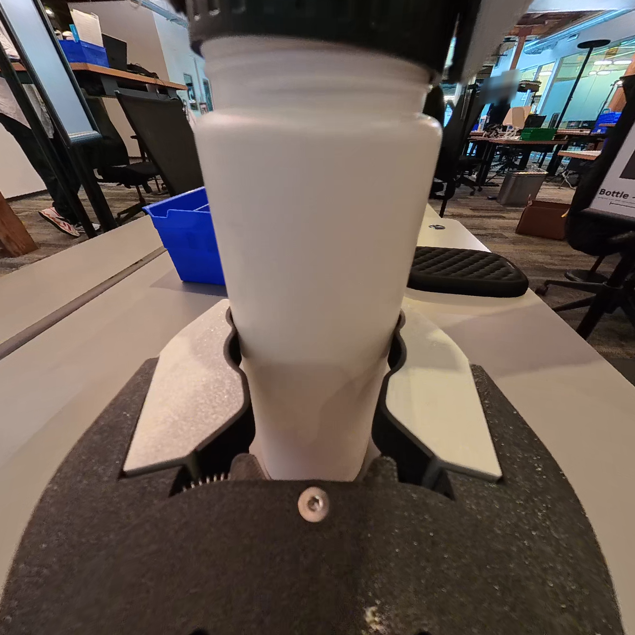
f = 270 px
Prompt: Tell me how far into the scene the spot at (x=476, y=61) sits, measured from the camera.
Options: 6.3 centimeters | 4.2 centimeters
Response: 6.3 centimeters

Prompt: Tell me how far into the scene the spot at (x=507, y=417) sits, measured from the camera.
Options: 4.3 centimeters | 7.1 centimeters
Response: 7.1 centimeters

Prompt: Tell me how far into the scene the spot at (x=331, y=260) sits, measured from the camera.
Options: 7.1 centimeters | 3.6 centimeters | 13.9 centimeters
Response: 7.1 centimeters

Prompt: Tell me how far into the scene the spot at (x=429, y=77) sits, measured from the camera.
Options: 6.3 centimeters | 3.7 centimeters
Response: 6.3 centimeters

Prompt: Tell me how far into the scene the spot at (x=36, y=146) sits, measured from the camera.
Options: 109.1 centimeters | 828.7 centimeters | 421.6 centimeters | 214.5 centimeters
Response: 214.5 centimeters

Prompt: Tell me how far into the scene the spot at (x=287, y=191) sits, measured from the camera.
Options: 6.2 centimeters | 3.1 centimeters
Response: 6.2 centimeters

